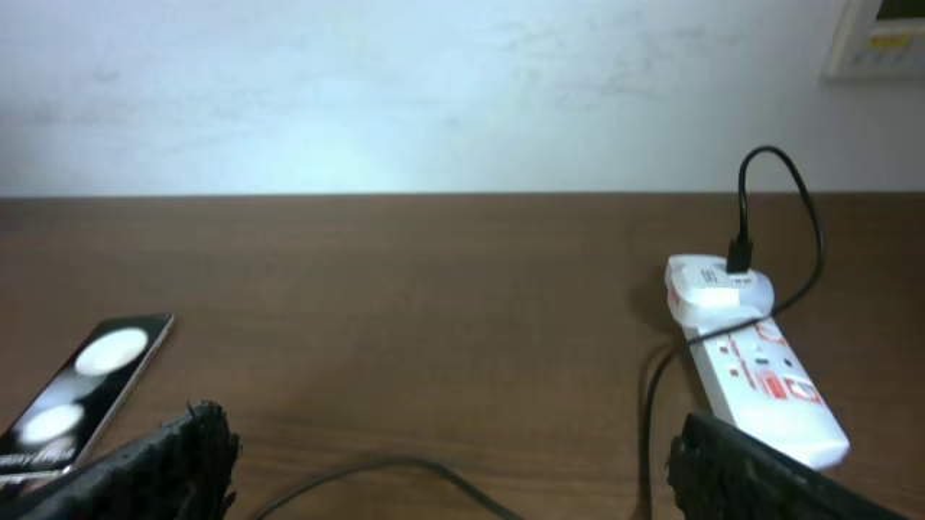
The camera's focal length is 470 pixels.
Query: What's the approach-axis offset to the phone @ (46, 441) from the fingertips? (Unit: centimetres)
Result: ~17.6 centimetres
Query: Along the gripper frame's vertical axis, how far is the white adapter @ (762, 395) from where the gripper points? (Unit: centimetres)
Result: down: 13.7 centimetres
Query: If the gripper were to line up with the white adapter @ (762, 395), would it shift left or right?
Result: right
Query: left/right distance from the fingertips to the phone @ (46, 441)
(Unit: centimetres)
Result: left: 29.7 centimetres
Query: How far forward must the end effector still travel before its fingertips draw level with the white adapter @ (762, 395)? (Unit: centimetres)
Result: ~17.0 centimetres
